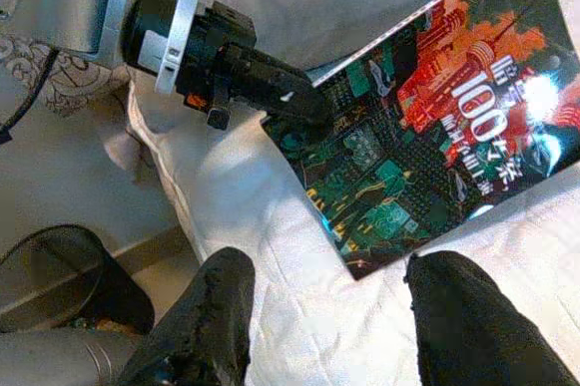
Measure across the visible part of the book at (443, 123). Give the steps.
Actual size: about 13.8 cm
Edge pixels: (391, 30), (491, 208)
Apparent size = sqrt((491 - 391)^2 + (208 - 30)^2) = 204 px
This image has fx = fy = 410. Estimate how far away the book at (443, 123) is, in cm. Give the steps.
Distance from the camera = focal length * actual size / apparent size = 410 * 13.8 / 204 = 27.7 cm
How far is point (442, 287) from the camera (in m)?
0.084
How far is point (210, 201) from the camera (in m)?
0.395
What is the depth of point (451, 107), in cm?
27.3
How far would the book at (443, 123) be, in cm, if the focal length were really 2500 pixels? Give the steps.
Distance from the camera = focal length * actual size / apparent size = 2500 * 13.8 / 204 = 169.1 cm
